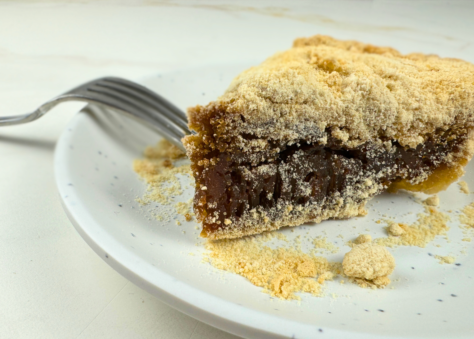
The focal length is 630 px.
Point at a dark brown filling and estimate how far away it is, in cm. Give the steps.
Pixel: (306, 173)
Edges: (194, 195), (464, 140)
Size in the image = √((464 - 194)² + (195 - 140)²) = 276 px
Physical size ≈ 9.5 cm
Depth = focal length · physical size / size in the image = 630 · 9.5 / 276 = 21.7 cm
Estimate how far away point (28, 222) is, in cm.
23.0
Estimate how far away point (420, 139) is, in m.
0.220
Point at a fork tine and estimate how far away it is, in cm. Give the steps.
Pixel: (134, 109)
Edges: (87, 87), (185, 134)
Size in the image = √((185 - 87)² + (134 - 87)²) = 109 px
Physical size ≈ 4.6 cm
Depth = focal length · physical size / size in the image = 630 · 4.6 / 109 = 26.6 cm
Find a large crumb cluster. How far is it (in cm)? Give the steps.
Pixel: (368, 265)
Edges: (343, 258), (393, 271)
Size in the image = √((393 - 343)² + (271 - 258)²) = 52 px
Physical size ≈ 1.6 cm
Depth = focal length · physical size / size in the image = 630 · 1.6 / 52 = 19.4 cm
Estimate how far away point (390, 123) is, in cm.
21.5
